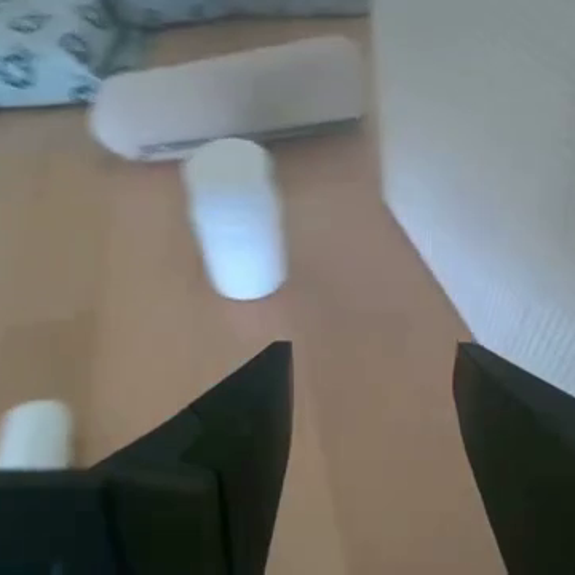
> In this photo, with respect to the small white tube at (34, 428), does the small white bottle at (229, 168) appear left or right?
right
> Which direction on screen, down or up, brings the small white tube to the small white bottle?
up
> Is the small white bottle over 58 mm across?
no
